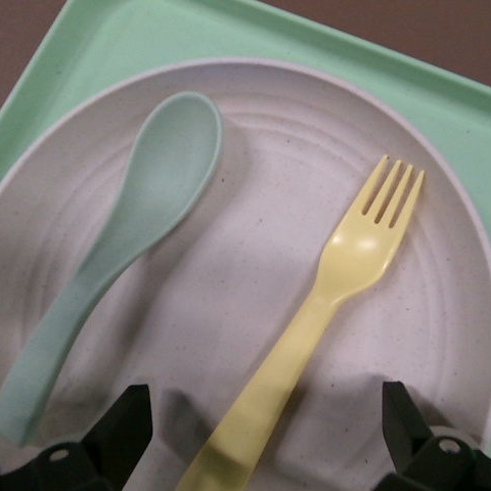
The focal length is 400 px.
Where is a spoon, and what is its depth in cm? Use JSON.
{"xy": [176, 148], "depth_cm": 16.5}
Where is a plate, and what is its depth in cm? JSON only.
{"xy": [194, 314], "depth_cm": 16.6}
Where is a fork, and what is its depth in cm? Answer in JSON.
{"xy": [363, 244], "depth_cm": 15.2}
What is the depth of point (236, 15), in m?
0.185
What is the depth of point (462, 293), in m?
0.143
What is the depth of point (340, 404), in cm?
15.2
